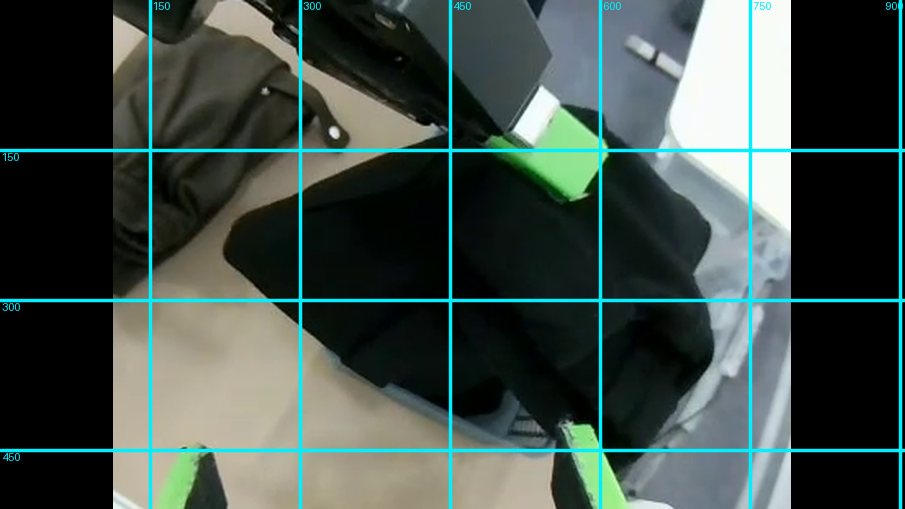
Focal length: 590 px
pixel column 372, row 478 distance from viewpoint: 55.6cm
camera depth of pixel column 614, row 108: 191.0cm
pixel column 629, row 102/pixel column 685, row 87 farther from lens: Pixel column 629, row 102
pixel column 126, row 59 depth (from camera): 59.9cm
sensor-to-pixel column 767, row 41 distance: 93.5cm
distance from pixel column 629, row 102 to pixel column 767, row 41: 101.0cm
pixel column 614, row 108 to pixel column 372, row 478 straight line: 165.2cm
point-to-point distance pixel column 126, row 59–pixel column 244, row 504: 51.5cm
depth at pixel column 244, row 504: 52.0cm
